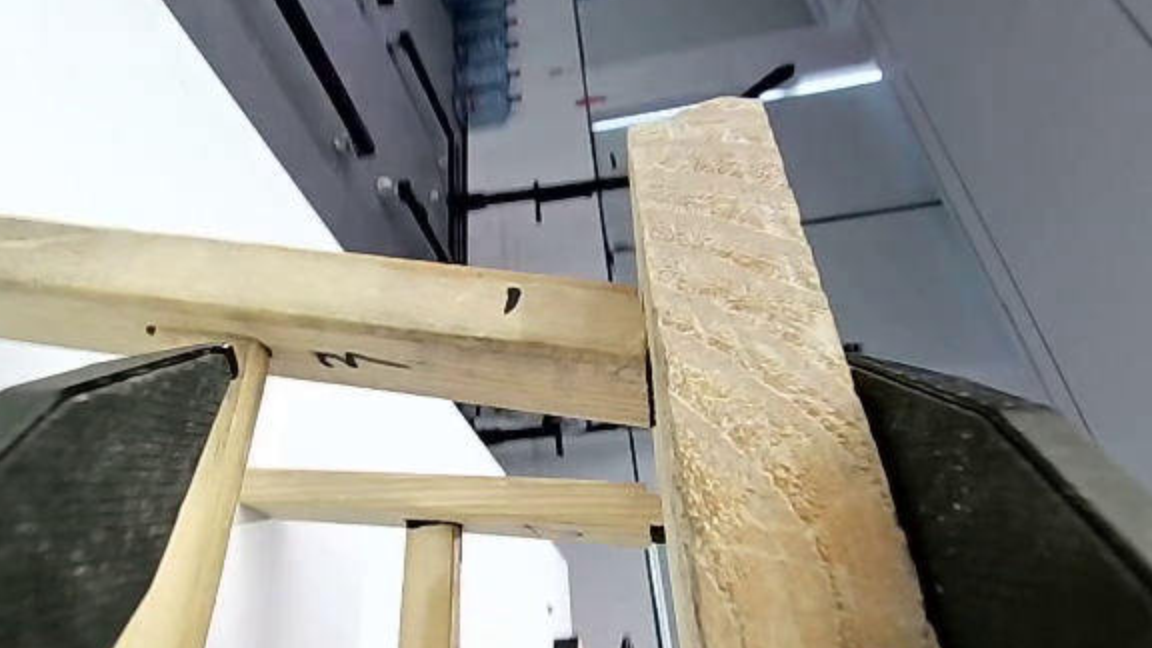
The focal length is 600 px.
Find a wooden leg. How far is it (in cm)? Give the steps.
Position in the image: (431, 587)
Opposite edges: (400, 637), (456, 638)
Size in the image = sqrt((456 - 400)^2 + (638 - 637)^2) = 56 px
Actual size ≈ 1.9 cm
Depth = focal length * actual size / size in the image = 600 * 1.9 / 56 = 20.4 cm
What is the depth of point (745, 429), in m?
0.08
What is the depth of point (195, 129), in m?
0.32
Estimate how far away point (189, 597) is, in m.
0.10
